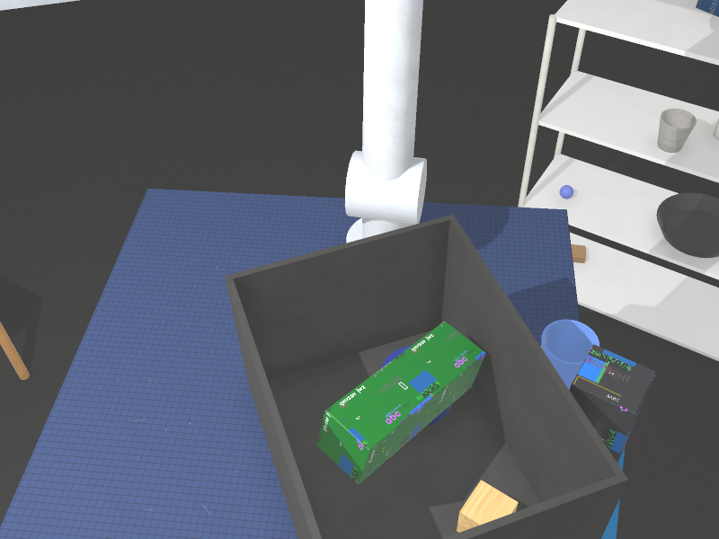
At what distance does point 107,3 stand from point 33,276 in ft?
5.954

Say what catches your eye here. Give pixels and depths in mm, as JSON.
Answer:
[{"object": "cube", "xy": [484, 507], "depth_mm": 910}]

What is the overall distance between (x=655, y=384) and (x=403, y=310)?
1380 mm

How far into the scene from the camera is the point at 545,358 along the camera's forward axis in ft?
2.781

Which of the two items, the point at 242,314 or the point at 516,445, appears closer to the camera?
the point at 242,314

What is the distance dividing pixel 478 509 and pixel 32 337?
185.6 cm

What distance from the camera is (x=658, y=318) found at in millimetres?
2357

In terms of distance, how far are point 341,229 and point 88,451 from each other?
0.527 meters

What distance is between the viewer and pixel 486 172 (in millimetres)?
2863

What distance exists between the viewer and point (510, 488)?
3.215 ft

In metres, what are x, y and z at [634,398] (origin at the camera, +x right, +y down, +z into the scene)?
(0.291, 0.137, 0.831)

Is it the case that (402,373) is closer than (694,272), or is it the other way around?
(402,373)

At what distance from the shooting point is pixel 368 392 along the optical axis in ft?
2.972

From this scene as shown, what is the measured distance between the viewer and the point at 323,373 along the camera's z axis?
1.107 m

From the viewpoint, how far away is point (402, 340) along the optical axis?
3.752ft

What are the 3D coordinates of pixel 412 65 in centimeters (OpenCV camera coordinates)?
(7.0, -26.9, 103.2)

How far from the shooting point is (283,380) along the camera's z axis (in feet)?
3.610

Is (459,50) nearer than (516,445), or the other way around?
(516,445)
